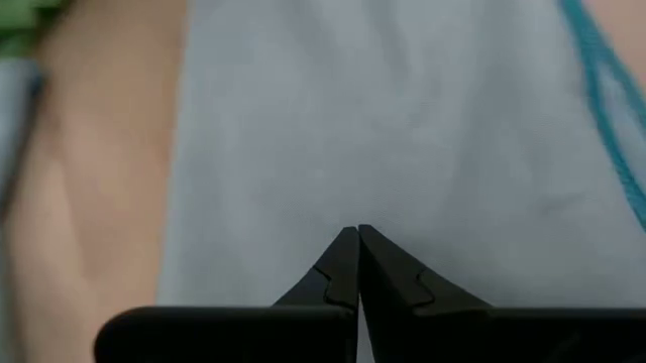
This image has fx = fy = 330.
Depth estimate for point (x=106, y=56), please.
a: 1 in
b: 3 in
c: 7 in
c
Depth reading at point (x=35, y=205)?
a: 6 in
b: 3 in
a
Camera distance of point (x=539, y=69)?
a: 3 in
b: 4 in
b
